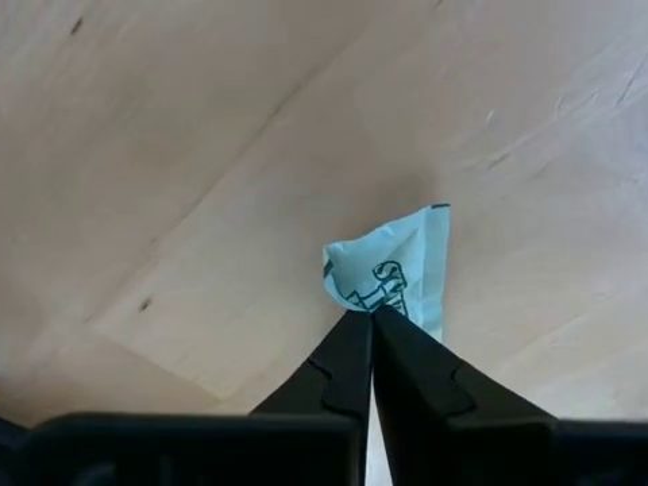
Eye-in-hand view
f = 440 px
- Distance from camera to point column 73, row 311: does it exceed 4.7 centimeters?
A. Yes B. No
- A
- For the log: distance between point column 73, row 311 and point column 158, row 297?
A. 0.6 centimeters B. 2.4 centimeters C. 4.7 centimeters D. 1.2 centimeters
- B
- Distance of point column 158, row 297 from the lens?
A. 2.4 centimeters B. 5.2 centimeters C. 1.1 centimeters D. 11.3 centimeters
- D
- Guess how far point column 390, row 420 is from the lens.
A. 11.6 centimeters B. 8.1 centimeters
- B
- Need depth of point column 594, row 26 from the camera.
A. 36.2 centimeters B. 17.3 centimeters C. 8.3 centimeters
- C
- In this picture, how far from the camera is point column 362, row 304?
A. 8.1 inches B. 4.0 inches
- B
